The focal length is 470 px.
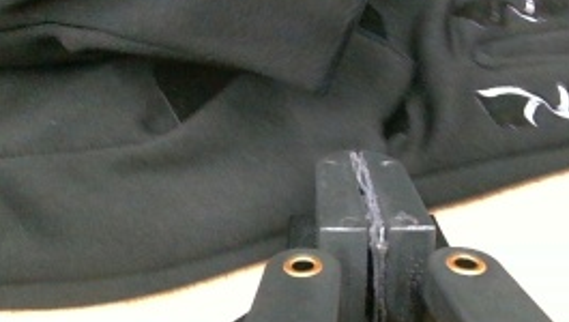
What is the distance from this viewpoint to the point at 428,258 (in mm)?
69

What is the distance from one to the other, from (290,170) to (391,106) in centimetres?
4.1

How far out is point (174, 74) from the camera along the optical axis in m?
0.161

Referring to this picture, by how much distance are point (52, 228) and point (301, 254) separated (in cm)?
9.9

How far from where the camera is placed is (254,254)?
0.405ft

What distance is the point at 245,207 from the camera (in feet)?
0.408

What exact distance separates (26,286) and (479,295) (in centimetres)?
12.8

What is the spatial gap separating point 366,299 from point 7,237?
114 mm

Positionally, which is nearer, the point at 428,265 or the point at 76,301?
the point at 428,265

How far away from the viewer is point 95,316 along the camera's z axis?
0.134 meters

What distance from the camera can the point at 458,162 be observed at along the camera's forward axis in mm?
137

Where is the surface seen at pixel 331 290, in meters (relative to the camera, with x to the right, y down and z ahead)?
(0.007, 0.018, 0.063)

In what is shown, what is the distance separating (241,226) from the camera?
0.125 meters

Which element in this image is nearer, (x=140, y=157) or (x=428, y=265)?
(x=428, y=265)

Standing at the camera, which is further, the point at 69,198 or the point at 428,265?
the point at 69,198

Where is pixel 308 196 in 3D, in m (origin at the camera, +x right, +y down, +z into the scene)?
(0.007, 0.010, 0.127)

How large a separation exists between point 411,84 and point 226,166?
0.066 metres

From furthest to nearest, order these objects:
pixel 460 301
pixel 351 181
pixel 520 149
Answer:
pixel 520 149 → pixel 351 181 → pixel 460 301

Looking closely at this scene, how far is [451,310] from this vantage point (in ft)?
0.194

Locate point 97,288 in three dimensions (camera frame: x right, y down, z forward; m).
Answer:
(-0.053, 0.036, 0.136)

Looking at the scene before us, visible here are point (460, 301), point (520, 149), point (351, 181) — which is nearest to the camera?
point (460, 301)

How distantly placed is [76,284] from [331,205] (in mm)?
91

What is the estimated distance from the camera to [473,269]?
6.7cm
